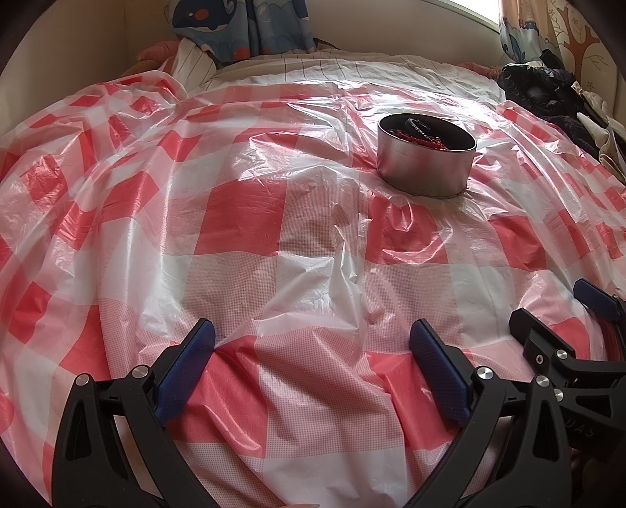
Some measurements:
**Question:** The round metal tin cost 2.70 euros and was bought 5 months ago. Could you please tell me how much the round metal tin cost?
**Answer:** The round metal tin cost 2.70 euros.

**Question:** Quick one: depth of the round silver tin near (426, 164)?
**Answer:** The round silver tin near (426, 164) sits about 17.3cm away.

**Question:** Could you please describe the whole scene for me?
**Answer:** A crinkled red-and-white checked plastic sheet is spread over what looks like a bed, with a round metal tin holding some beaded or cord-like items resting on it. Patterned curtains, light bedding and a pile of dark and pale fabric can be seen towards the back. Black gripper jaws with dark blue pads reach in from the bottom and right edges.

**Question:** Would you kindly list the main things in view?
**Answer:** Checked plastic sheet, metal tin, beaded or cord-like items, curtains, bedding, dark fabric, gripper jaws.

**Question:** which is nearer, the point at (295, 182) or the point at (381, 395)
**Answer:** The point at (381, 395), by the look of it.

